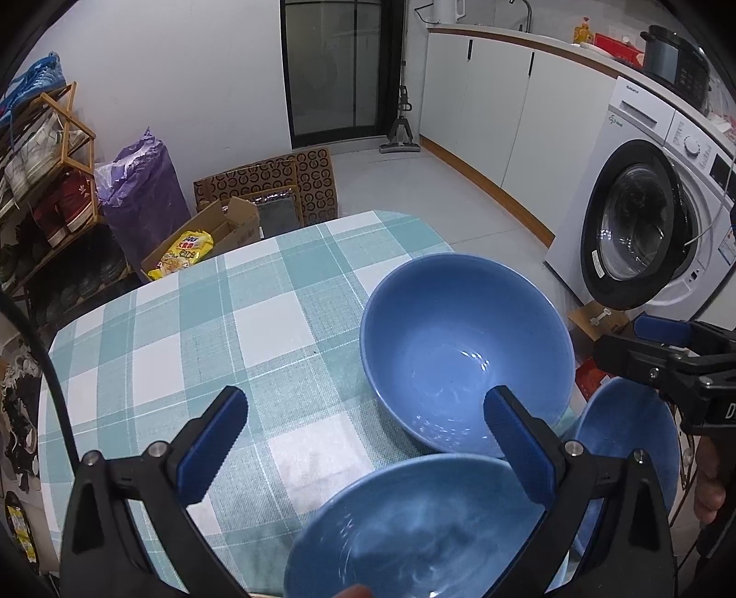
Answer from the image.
The point at (278,465) sits twenty-one centimetres from the camera.
The depth of the point at (339,528) is thirteen centimetres.
Of the green-and-white checked tablecloth near (193,359) and the snack box near (202,243), the one nearer the lens is the green-and-white checked tablecloth.
Along the camera's viewing axis, the point at (535,126) is eighty-five centimetres out.
The camera's distance to the point at (330,72) is greater than its distance to the point at (166,191) by fifty-six centimetres.
The point at (215,278) is at a depth of thirty-three centimetres.
The estimated depth of the point at (302,338) from the camera is twenty-eight centimetres.
